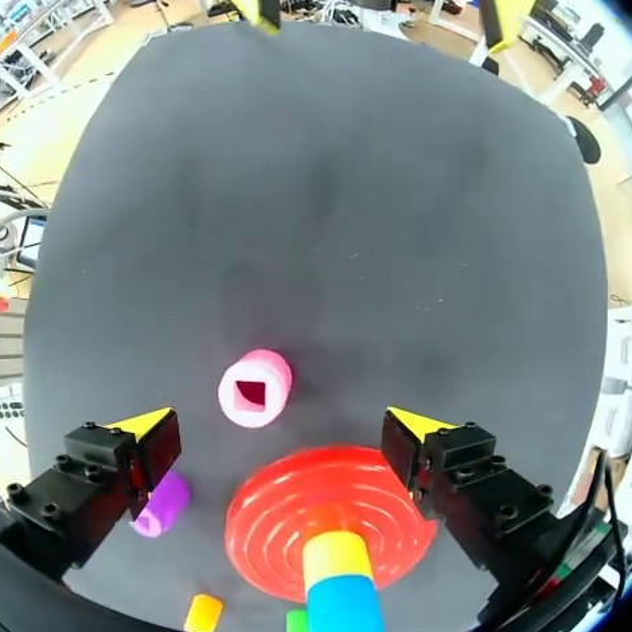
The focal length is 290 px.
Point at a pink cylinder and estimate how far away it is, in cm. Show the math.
Position in the image: (254, 389)
Opposite edges: (225, 372), (285, 402)
Apparent size = √((285 − 225)² + (402 − 372)²) = 67 px
Real size ≈ 3.4 cm
Distance = focal length × real size / apparent size = 290 × 3.4 / 67 = 14.7 cm
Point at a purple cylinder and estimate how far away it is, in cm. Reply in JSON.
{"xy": [170, 496], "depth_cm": 16.3}
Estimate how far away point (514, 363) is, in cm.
17.6
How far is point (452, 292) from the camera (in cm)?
18.4
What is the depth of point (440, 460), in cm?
5.9
